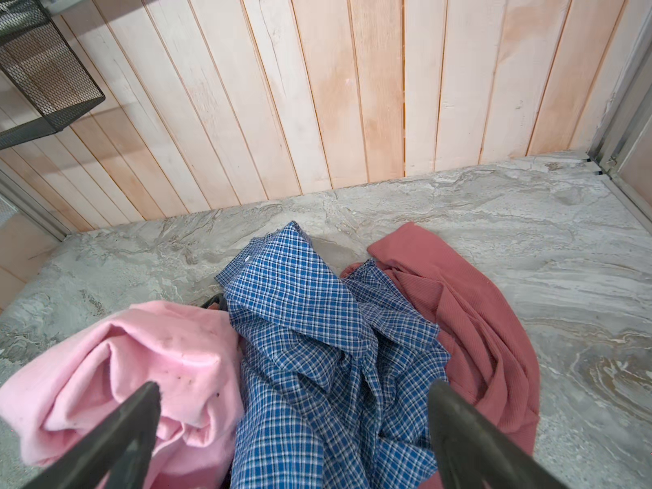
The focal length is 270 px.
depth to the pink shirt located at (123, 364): 15 centimetres
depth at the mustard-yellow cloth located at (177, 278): no mustard-yellow cloth visible
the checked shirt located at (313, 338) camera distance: 23 centimetres
